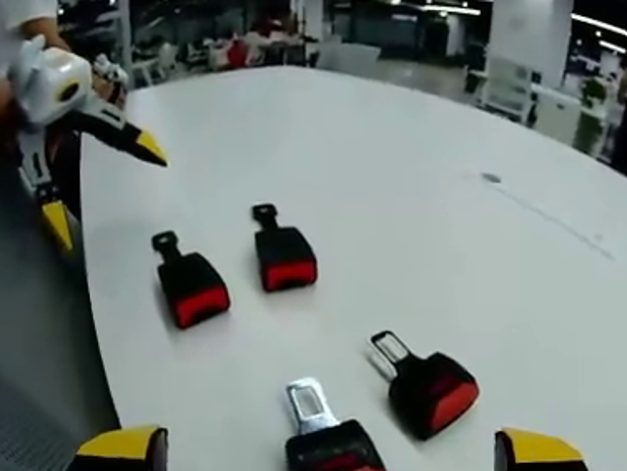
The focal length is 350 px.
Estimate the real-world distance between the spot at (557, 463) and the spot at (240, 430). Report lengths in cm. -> Close to 19.7 centimeters.
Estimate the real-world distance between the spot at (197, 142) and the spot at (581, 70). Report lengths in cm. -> Close to 507.0 centimeters.
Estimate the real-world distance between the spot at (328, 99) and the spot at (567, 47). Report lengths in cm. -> Close to 465.0 centimeters.
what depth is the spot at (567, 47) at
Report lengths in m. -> 3.375 meters.
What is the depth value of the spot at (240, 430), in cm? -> The depth is 20.8 centimeters.
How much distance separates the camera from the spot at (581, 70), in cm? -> Around 333.5 centimeters.
